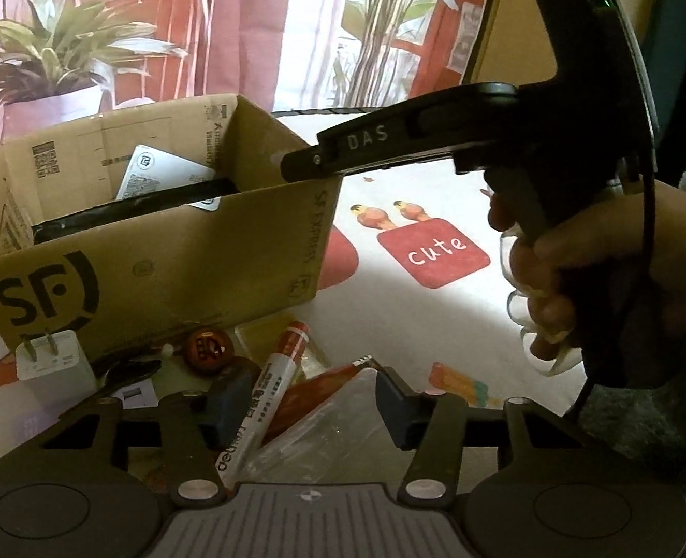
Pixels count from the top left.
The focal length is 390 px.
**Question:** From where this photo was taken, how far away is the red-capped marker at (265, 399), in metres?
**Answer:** The camera is 0.190 m from the red-capped marker at (265, 399).

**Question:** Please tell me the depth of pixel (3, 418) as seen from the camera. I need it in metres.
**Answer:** It's 0.152 m away.

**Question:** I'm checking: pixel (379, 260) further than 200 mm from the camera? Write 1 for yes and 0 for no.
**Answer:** 1

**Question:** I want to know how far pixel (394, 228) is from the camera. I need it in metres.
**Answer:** The depth is 0.368 m.

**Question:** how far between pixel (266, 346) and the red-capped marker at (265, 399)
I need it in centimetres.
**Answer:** I'd say 5.4 cm.

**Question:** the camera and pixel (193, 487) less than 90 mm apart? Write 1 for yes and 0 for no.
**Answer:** 1

